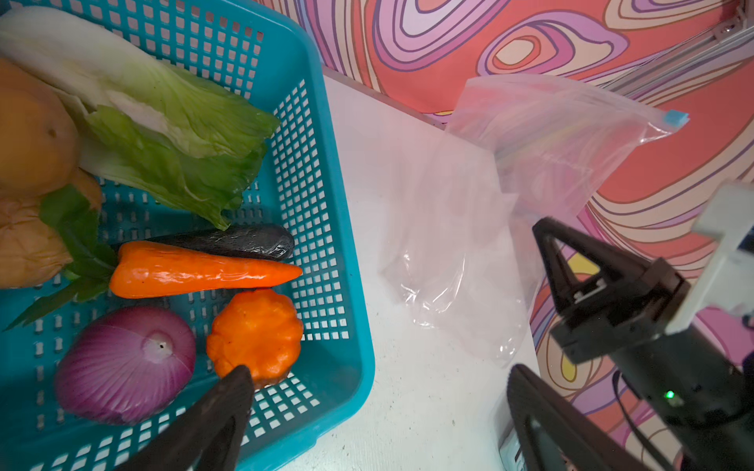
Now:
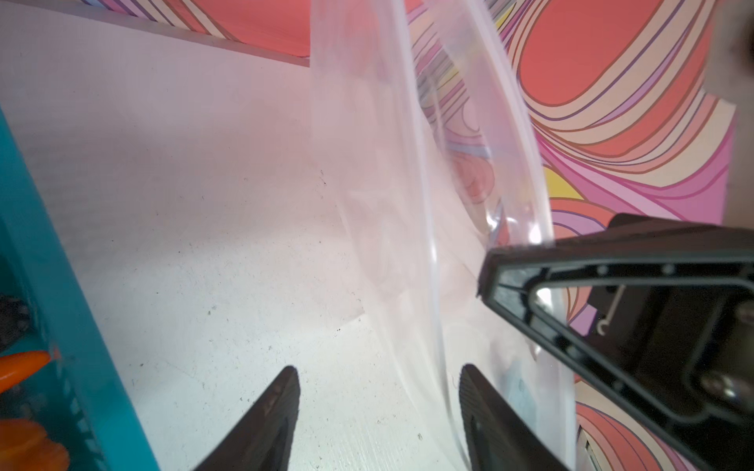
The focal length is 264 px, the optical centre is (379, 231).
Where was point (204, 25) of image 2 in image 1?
[372, 82]
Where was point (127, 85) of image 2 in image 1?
[332, 118]
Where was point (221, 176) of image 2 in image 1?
[368, 190]
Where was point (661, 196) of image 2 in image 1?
hidden
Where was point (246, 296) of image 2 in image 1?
[370, 275]
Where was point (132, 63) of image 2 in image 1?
[335, 104]
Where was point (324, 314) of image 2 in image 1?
[410, 306]
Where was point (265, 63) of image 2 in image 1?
[402, 115]
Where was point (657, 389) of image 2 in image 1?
moved
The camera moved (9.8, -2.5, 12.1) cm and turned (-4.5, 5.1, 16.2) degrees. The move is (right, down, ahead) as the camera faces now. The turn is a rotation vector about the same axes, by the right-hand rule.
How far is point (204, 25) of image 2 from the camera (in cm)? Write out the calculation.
In image 1: (372, 82)
Lens distortion: small, but non-square pixels can throw off triangulation
Estimated depth ≈ 34.7 cm
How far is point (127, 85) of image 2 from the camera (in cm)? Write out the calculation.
In image 1: (332, 118)
Lens distortion: small, but non-square pixels can throw off triangulation
Estimated depth ≈ 26.4 cm
